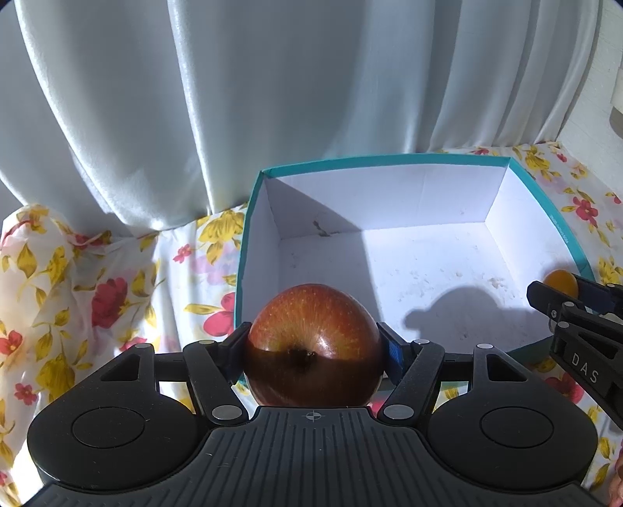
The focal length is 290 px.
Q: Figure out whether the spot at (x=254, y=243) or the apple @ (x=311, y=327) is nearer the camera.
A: The apple @ (x=311, y=327)
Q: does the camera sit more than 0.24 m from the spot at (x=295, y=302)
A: Nope
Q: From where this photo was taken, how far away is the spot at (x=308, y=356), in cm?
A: 10.7 cm
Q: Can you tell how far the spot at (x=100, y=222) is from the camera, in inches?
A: 14.6 in
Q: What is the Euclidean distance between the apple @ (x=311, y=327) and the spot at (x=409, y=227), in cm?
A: 27.9 cm
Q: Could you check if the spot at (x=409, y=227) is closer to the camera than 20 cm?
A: Nope
